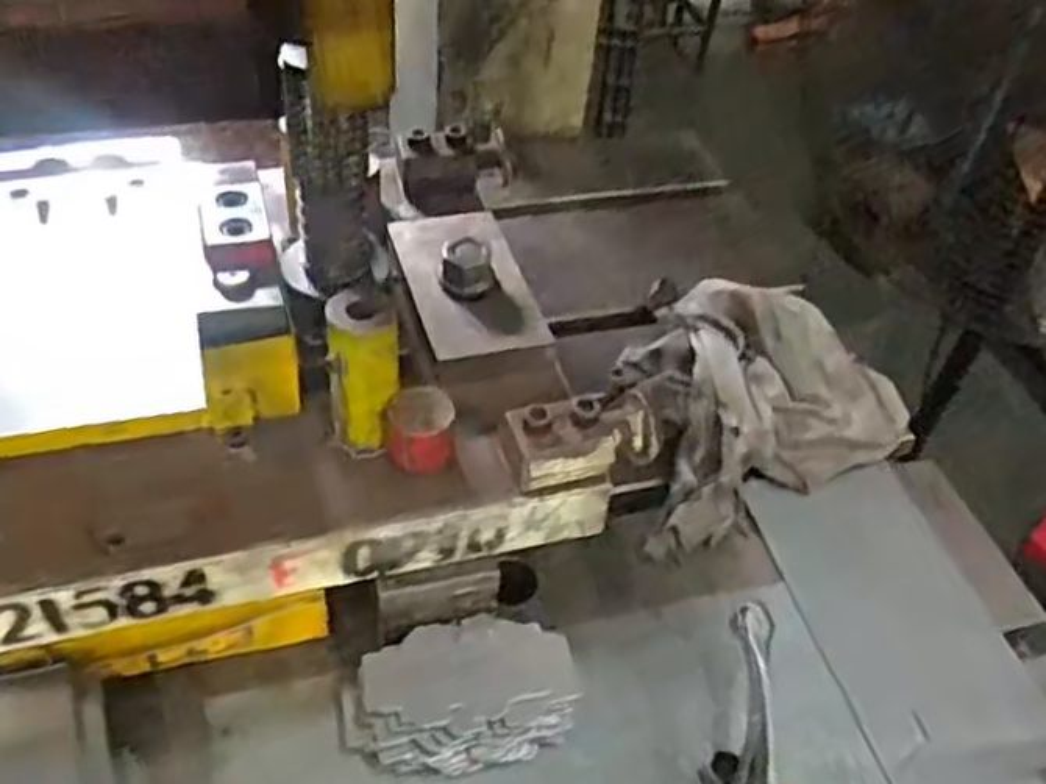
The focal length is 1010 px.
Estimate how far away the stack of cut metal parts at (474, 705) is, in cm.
61.4
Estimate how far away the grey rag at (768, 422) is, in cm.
79.9
